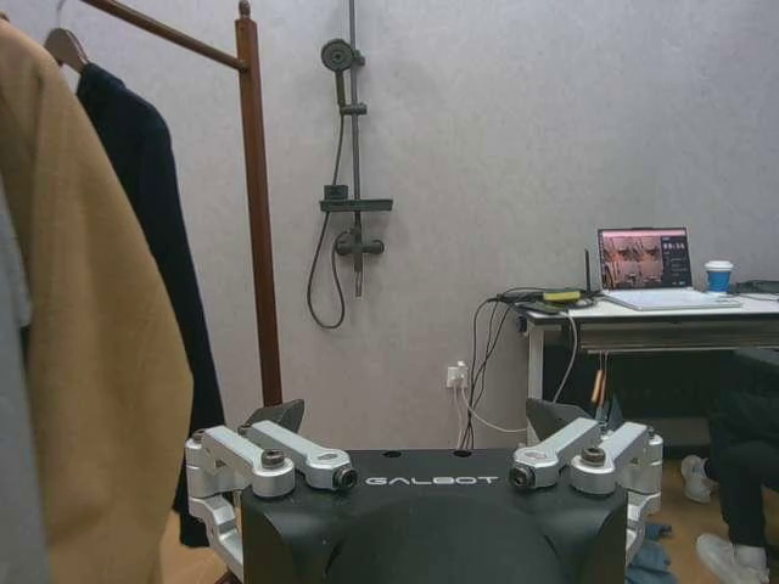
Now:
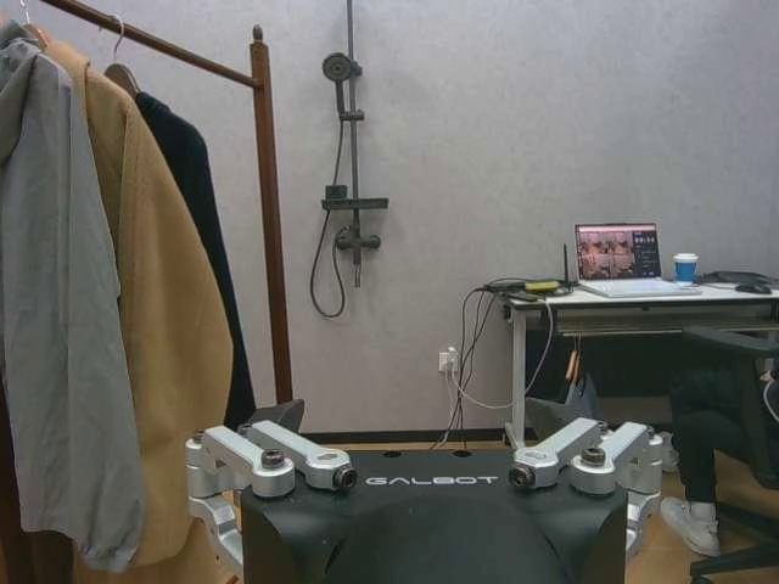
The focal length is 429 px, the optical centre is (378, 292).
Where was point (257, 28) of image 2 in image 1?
[244, 3]
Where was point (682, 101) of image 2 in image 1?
[715, 94]
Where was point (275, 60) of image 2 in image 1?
[270, 47]
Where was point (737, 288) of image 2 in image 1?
[776, 300]
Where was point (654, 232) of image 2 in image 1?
[684, 238]
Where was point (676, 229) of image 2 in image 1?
[707, 234]
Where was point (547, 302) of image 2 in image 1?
[569, 315]
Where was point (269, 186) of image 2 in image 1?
[257, 184]
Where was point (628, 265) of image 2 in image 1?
[656, 274]
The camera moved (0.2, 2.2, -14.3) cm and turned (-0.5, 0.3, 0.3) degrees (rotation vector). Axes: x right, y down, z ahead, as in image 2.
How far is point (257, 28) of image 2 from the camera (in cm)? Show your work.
Same point in image 1: (244, 3)
Lens distortion: small
Without the rotation = (244, 3) rotated by (0.5, -0.3, -0.3) degrees = (239, -2)
Parallax in y = -2 - 28 = -30 px
Pixels from centre = -2 - 292 = -294 px
Depth = (focal length * move down - pixels from centre * move ahead) / parallax = (429 * 2.2 - (-294) * (-14.3)) / (-30) = (943.8 - 4204.2) / (-30) = -3260.4 / (-30) = 108.7 cm
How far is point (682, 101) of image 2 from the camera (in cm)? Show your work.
Same point in image 1: (715, 94)
Lens distortion: small
Without the rotation = (715, 94) rotated by (0.5, -0.3, -0.3) degrees = (712, 89)
Parallax in x = 712 - 682 = 30 px
Pixels from centre = 712 - 378 = 334 px
Depth = (focal length * move right - pixels from centre * move ahead) / parallax = (429 * 0.2 - 334 * (-14.3)) / 30 = (85.8 - (-4776.2)) / 30 = 4862 / 30 = 162.1 cm
